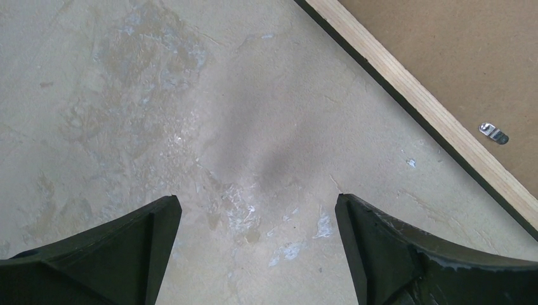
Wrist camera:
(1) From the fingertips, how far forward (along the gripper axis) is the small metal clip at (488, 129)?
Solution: About 67 mm.
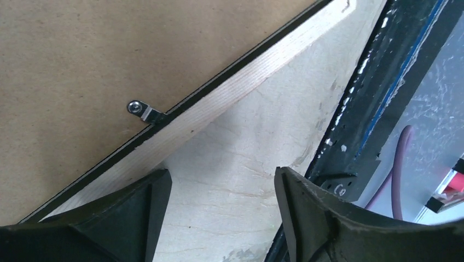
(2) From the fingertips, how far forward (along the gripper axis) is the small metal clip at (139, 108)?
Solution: About 7 mm.
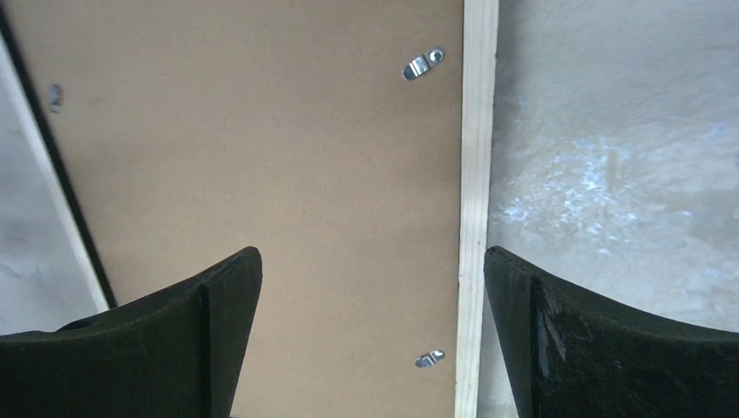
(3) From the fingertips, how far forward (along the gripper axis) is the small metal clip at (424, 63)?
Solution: About 104 mm.
